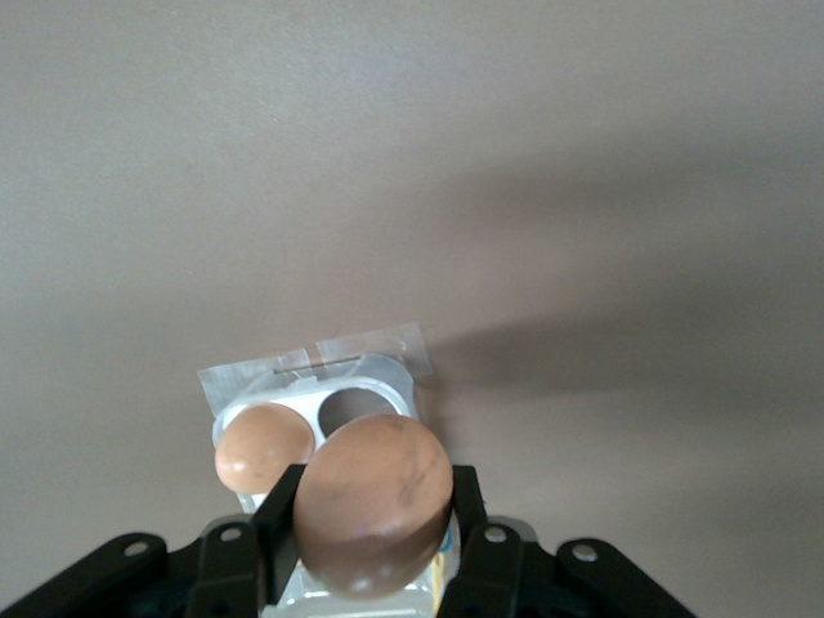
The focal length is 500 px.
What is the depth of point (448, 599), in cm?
8.8
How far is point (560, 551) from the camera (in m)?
0.108
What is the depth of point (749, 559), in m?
0.279
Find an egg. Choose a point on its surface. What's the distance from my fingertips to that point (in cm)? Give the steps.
Where the fingertips would meet: pixel (382, 492), depth ≈ 16.4 cm
Egg: pixel (374, 498), depth ≈ 11.9 cm
Ahead = object depth - fingertip depth = 11.9 - 16.4 = -4.5 cm
Right of the fingertips ≈ 0.1 cm
Down from the fingertips ≈ -1.5 cm
Total distance = √(ahead² + right² + down²) = √((-4.5)² + 0.1² + (-1.5)²) = 4.7 cm
